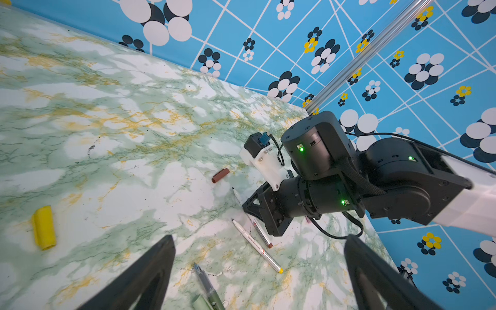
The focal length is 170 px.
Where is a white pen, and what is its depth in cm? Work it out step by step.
Location: (255, 244)
Opposite edges: (232, 220), (282, 273)
Size in the image = √((282 - 232)² + (273 - 220)²) = 73 px
Real size ≈ 13.0 cm
Depth = focal length × real size / size in the image = 170 × 13.0 / 73 = 30.3 cm
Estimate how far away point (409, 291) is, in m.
0.060
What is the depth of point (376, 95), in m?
0.724
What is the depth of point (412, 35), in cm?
64.5
